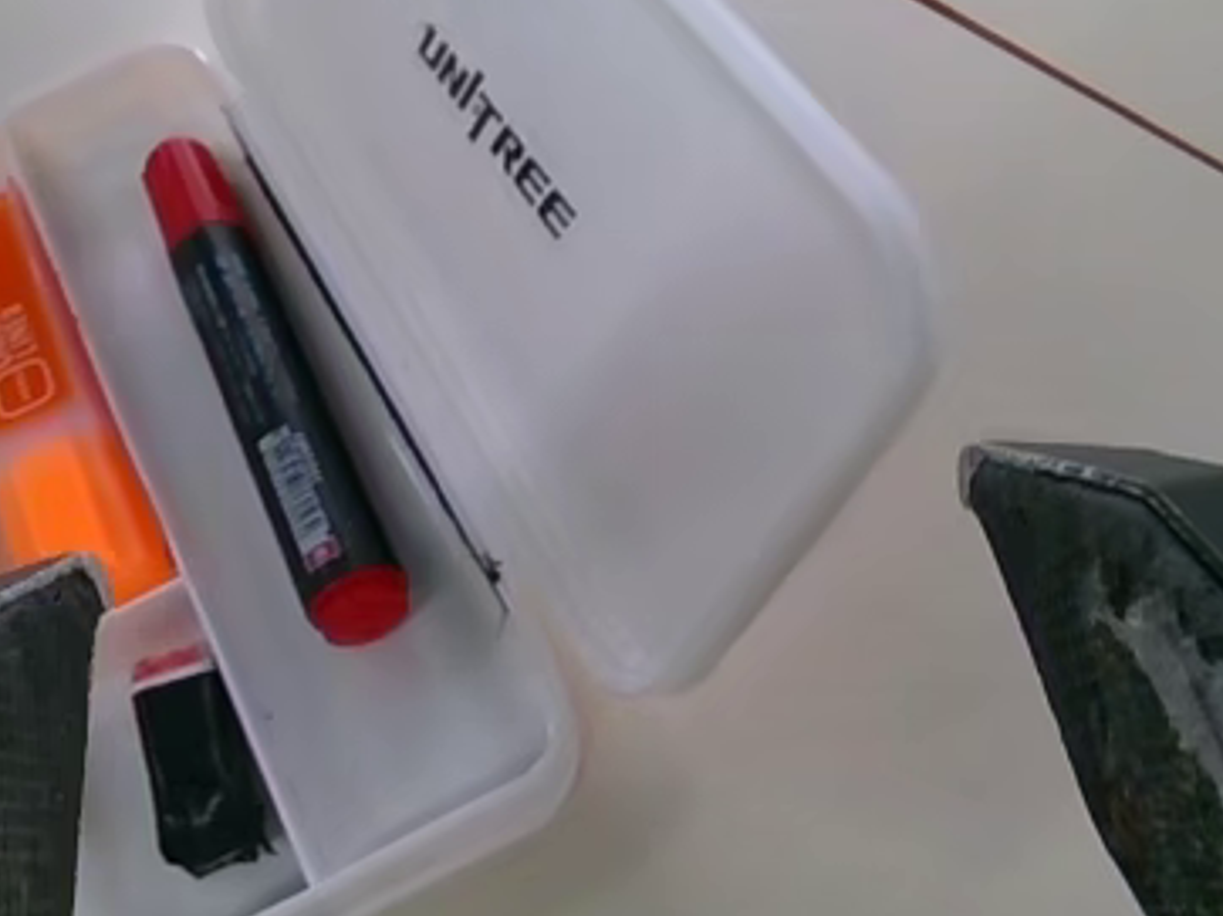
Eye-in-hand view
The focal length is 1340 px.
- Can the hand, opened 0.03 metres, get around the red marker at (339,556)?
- yes
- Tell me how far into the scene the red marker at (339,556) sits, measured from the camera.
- The camera is 0.225 metres from the red marker at (339,556).
